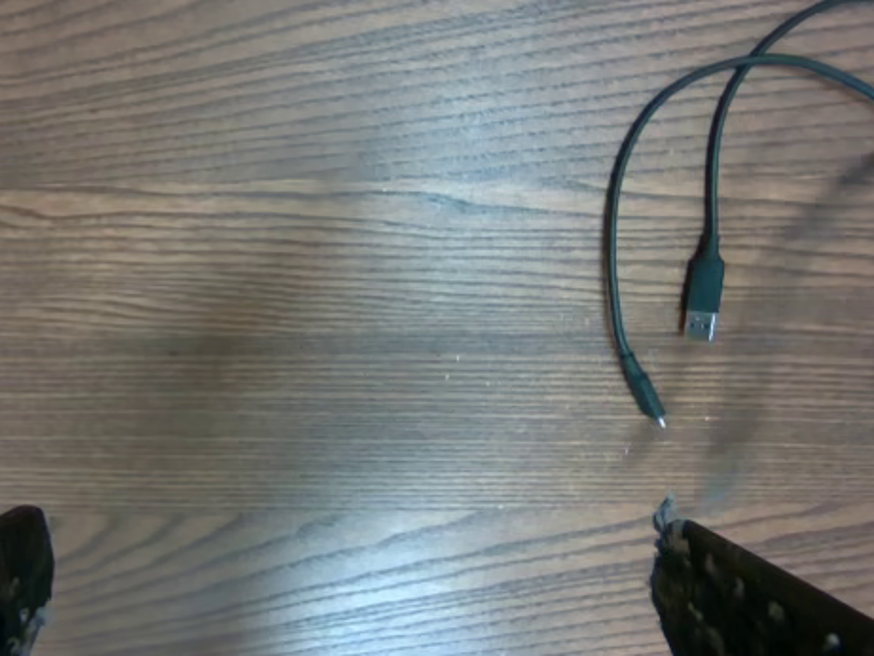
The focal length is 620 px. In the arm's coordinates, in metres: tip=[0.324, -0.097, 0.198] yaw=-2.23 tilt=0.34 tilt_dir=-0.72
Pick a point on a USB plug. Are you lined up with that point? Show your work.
USB plug: pixel (704, 289)
Spot straight below the gripper: (351, 347)
Offset right in the image ≈ 0.167 m
Offset up in the image ≈ 0.031 m
Image right, in the arm's axes = (cos(yaw), sin(yaw)) = (cos(-2.23), sin(-2.23)) = (-0.612, -0.790)
Image up, in the arm's axes = (-sin(yaw), cos(yaw)) = (0.790, -0.612)
Move = offset right × image right + offset up × image up = 0.167 × (-0.612, -0.790) + 0.031 × (0.790, -0.612) = (-0.078, -0.151) m
Target = tip + move = (0.324, -0.097) + (-0.078, -0.151) = (0.246, -0.248) m
Distance to move = √((-0.078)² + (-0.151)²) = 0.170 m
Lined up (within 0.02 m)? 0.170 ≥ 0.02, so no
